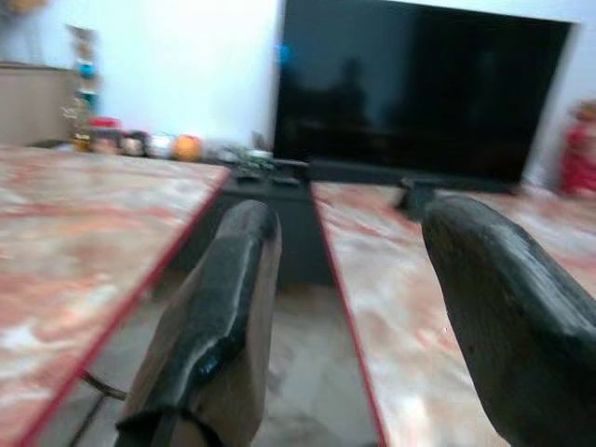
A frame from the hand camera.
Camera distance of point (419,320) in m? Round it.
The depth is 0.39m.
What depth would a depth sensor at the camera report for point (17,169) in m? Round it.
Roughly 0.80m from the viewpoint.
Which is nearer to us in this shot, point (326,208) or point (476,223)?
That's point (476,223).
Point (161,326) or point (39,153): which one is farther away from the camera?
Farther: point (39,153)
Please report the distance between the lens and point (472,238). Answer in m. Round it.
Roughly 0.08m from the viewpoint.
